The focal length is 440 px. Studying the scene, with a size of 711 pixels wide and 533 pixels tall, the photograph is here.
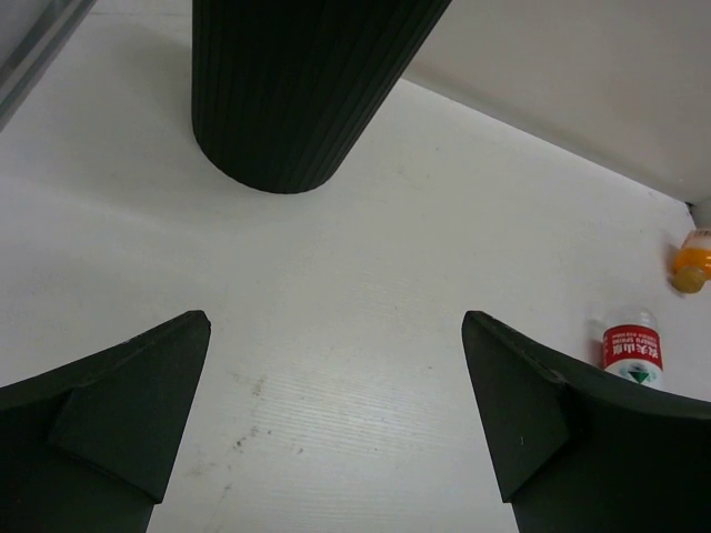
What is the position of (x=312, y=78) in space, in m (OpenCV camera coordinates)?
(-0.037, -0.157, 0.350)

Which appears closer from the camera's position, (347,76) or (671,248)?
(347,76)

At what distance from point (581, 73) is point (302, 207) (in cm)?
54.8

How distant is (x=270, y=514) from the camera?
34.6 centimetres

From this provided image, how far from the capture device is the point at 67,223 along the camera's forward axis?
388mm

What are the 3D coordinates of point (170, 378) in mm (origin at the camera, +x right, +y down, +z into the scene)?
(-50, 28, 116)

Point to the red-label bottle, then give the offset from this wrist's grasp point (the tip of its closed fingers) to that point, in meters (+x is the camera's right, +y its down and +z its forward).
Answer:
(630,351), offset (0.343, 0.081, 0.384)

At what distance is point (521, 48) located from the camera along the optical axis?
68.6cm

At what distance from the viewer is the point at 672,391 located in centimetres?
60.7

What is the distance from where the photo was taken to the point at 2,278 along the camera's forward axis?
34.8 cm

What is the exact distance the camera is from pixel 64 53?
1.552ft

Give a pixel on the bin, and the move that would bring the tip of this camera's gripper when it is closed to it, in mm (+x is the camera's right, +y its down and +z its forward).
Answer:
(301, 89), offset (-41, -169, 212)

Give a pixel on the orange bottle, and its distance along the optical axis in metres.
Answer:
(691, 262), 0.716 metres

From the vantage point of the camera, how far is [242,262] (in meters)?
0.439

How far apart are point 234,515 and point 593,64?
2.629ft

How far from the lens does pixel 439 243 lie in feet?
1.836

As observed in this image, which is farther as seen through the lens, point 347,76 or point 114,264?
point 114,264

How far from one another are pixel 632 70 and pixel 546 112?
14.0 cm

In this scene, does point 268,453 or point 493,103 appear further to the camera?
point 493,103

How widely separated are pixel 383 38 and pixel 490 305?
34.3 cm
